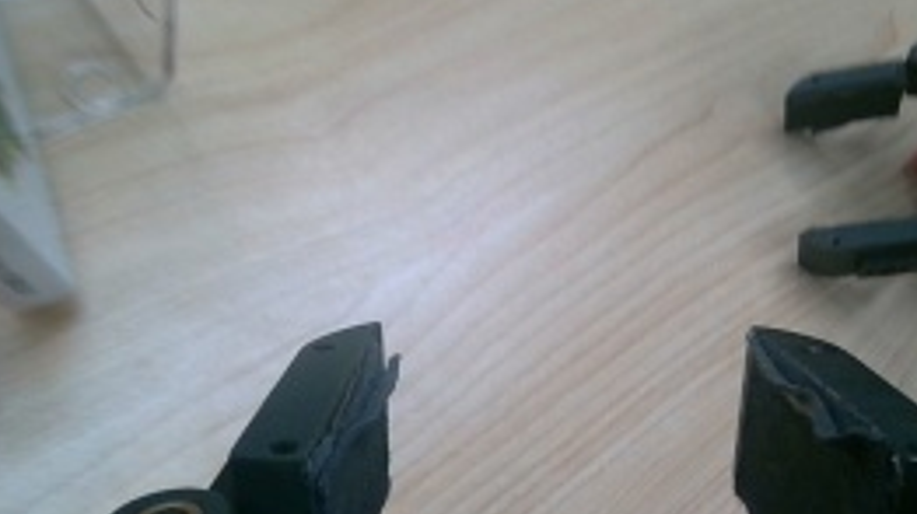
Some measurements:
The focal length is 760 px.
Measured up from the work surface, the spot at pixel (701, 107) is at 0.000 m.
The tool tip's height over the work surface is 0.100 m.
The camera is 0.196 m above the work surface.
